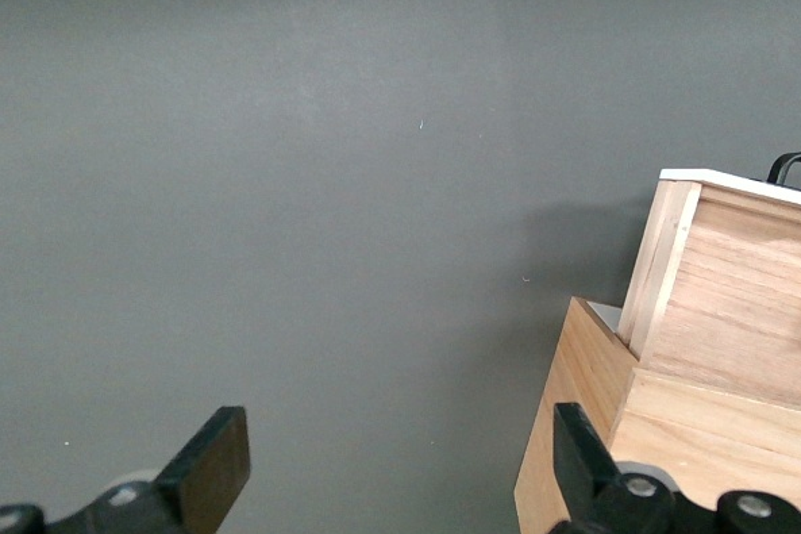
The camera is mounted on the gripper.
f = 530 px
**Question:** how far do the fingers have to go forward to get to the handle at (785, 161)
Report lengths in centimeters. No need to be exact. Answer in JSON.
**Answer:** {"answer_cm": 26}

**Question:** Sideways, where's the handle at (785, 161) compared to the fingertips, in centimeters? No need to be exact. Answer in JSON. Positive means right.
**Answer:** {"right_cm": 29}

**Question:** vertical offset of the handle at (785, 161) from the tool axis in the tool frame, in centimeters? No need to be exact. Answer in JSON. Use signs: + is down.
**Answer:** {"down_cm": -10}

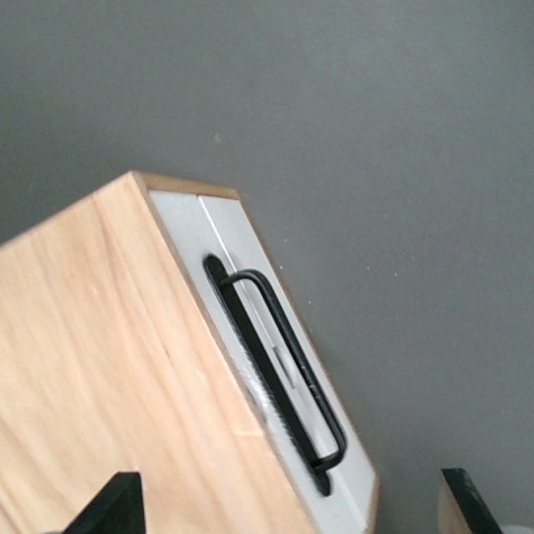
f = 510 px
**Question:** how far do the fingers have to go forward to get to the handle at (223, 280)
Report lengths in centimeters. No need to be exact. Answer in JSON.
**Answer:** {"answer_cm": 22}

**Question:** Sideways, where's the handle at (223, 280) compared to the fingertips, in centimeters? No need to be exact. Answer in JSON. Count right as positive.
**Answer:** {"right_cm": -7}

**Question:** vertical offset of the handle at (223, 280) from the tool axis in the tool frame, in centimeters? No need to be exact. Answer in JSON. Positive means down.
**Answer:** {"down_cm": -7}

